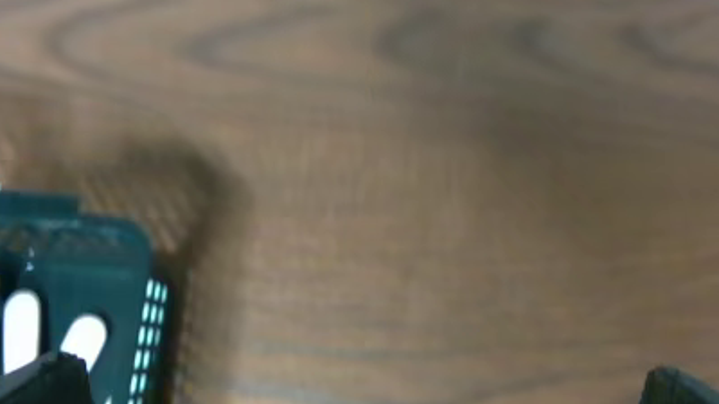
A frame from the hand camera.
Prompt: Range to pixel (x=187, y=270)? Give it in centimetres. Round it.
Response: around 37 centimetres

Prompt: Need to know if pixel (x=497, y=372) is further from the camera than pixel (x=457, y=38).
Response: no

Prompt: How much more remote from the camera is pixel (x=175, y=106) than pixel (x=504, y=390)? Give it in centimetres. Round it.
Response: around 5 centimetres

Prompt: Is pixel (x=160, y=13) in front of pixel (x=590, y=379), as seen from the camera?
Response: no

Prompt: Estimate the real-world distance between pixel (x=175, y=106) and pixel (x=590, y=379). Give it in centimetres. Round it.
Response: around 32 centimetres

